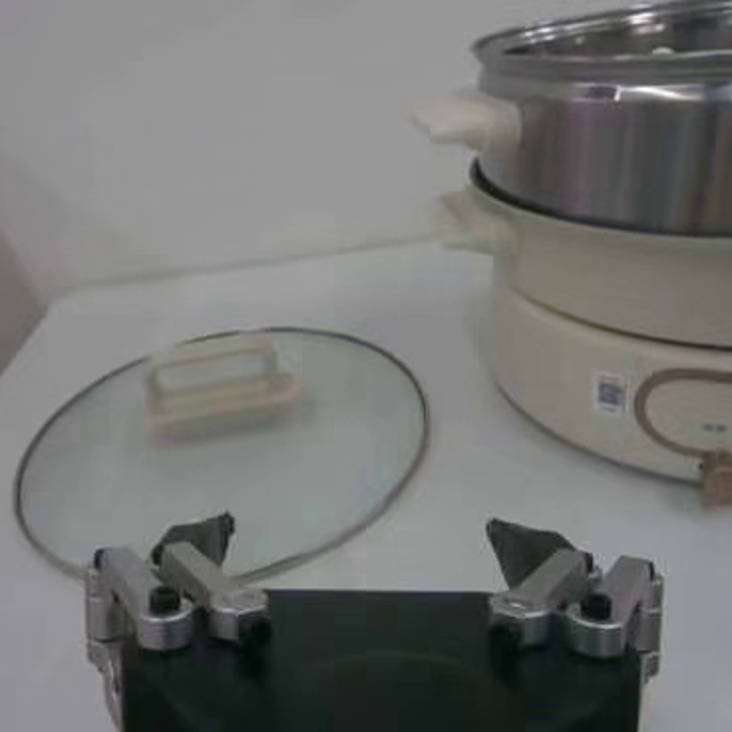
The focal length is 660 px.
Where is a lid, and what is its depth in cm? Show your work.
Position in the image: (261, 426)
Opposite edges: (26, 452), (422, 452)
Apparent size = 422 - 26 = 396 px
Physical size ≈ 27.6 cm
Depth = focal length × physical size / apparent size = 660 × 27.6 / 396 = 46.0 cm
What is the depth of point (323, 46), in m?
0.616
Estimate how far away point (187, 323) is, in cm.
61.0
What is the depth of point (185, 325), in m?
0.607
